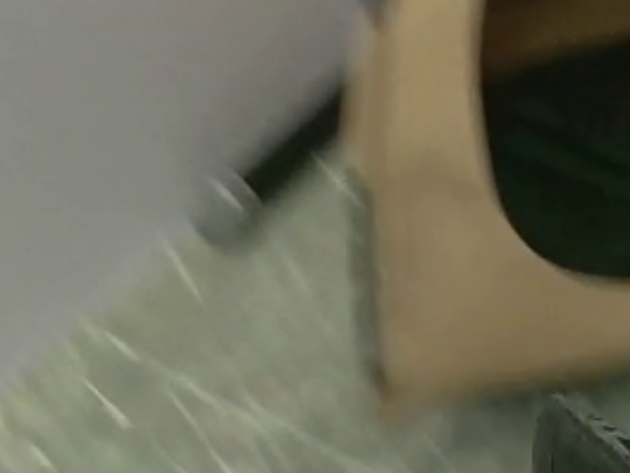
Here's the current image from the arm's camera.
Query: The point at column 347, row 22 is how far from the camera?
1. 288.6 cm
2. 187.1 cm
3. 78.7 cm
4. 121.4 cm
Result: 3.
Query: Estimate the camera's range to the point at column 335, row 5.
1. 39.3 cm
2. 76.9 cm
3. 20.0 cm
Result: 2.
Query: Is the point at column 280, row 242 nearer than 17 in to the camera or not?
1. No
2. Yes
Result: 1.
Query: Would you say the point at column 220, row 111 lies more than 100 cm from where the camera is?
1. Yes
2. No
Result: 2.
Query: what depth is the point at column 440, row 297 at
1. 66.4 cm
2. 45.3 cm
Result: 2.
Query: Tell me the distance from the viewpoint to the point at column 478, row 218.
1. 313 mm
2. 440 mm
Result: 2.
